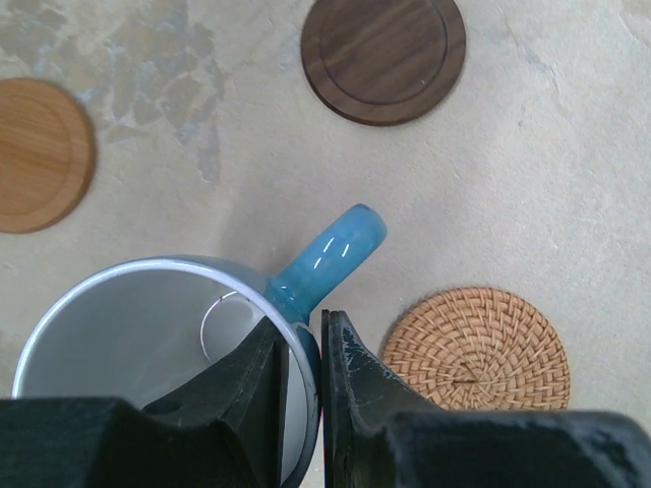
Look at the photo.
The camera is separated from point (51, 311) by 11.8cm.
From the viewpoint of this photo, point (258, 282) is 12.4cm away.
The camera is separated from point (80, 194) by 25.1cm.
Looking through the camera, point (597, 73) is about 23.4cm away.
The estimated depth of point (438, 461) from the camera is 3.0cm.
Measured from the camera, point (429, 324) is 23.3cm away.
